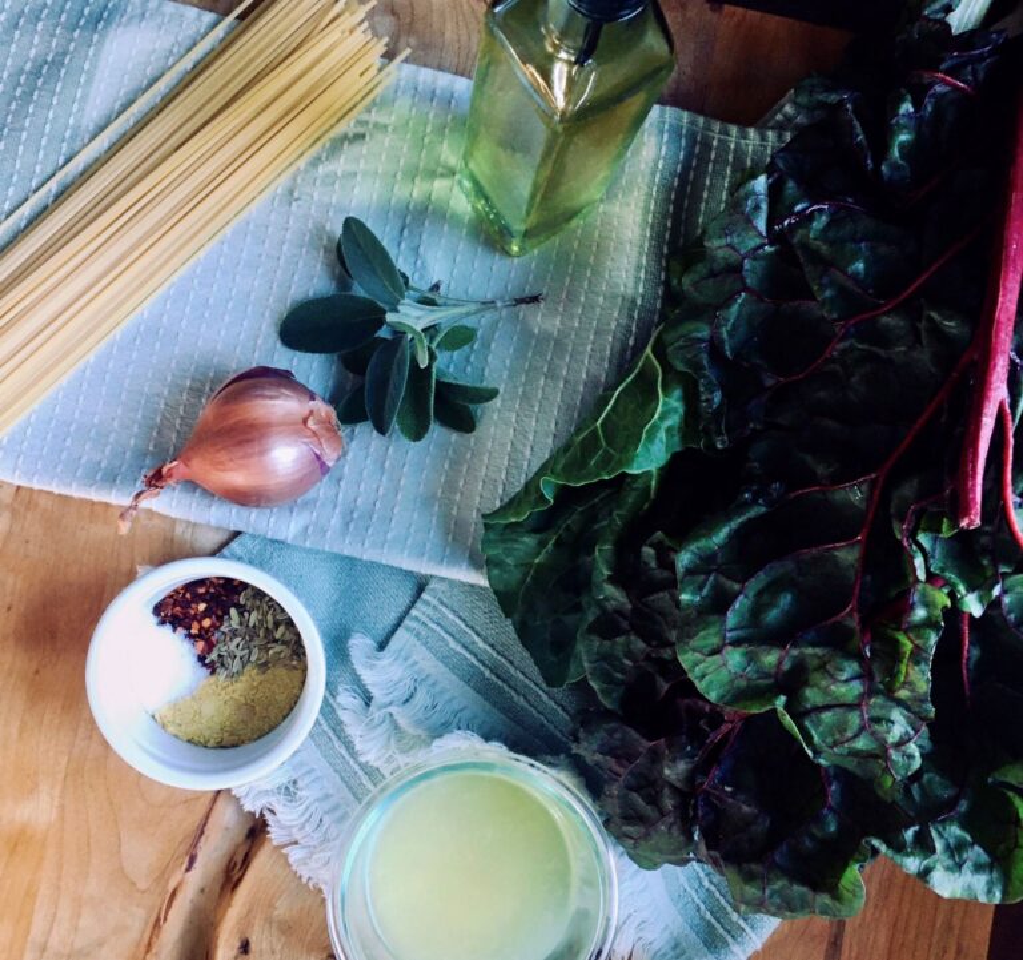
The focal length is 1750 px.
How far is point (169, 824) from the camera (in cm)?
60.5
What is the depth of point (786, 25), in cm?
61.8
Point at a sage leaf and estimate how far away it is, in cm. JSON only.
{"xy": [332, 324], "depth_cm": 58.1}
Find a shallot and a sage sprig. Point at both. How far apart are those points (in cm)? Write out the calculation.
Shallot: pixel (253, 444), depth ~ 57.1 cm
Sage sprig: pixel (393, 340), depth ~ 58.0 cm
Difference in the image plane ~ 5.7 cm
Depth difference = 58.0 - 57.1 = 0.9 cm
Distance = sqrt(difference in the image plane**2 + depth difference**2) = sqrt(5.7**2 + 0.9**2) = 5.8 cm
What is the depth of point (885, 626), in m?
0.521
